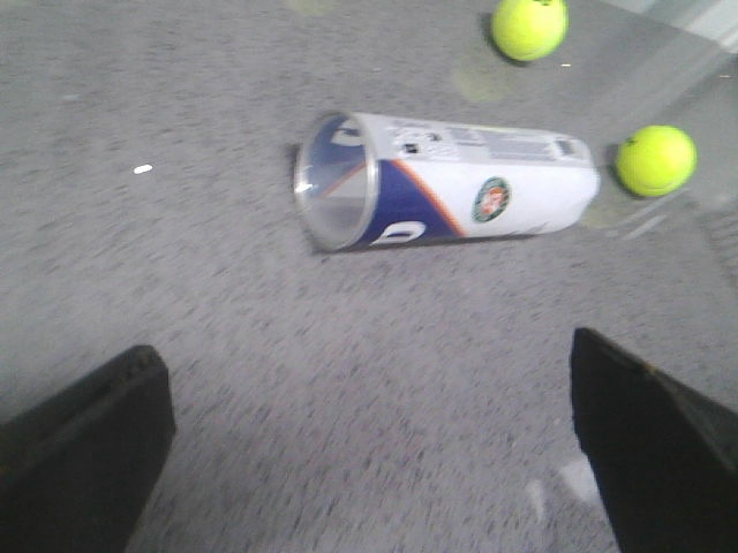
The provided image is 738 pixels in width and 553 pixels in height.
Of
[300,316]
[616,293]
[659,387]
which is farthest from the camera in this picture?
[616,293]

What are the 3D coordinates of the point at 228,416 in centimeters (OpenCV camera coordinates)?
(-6.3, 7.3, 25.7)

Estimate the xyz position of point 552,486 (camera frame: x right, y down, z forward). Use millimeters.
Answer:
(110, 140, 343)

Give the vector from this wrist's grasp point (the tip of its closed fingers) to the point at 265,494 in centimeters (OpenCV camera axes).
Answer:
(-4.5, 7.3, 13.4)

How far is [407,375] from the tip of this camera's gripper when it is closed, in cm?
20.9

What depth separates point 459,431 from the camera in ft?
1.060

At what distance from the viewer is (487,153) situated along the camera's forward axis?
343mm

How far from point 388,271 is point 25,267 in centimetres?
18.9

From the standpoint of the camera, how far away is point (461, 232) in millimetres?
335

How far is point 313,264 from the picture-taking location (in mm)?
320

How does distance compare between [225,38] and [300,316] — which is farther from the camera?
[225,38]

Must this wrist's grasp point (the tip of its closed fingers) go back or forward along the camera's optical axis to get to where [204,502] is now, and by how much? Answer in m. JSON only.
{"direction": "forward", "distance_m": 0.120}

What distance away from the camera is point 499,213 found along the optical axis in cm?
34.3

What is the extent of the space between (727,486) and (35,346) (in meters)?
0.236

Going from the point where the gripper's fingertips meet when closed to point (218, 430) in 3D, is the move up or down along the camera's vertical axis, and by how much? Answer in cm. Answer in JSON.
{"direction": "down", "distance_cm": 4.5}

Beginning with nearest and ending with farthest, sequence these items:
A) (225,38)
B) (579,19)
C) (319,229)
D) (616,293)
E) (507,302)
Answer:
(319,229), (225,38), (507,302), (616,293), (579,19)

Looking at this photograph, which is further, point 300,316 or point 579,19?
point 579,19

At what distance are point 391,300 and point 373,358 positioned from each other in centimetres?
4.1

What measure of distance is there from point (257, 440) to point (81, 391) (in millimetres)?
177

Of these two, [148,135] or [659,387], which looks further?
[148,135]

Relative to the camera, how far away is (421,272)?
14.28 inches

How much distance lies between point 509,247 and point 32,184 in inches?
12.02

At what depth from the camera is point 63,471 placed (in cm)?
8.1

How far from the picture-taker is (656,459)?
0.091 m

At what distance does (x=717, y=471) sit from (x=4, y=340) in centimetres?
23.9

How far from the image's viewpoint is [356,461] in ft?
0.922

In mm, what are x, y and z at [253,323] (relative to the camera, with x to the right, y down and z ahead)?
(-58, 35, 284)
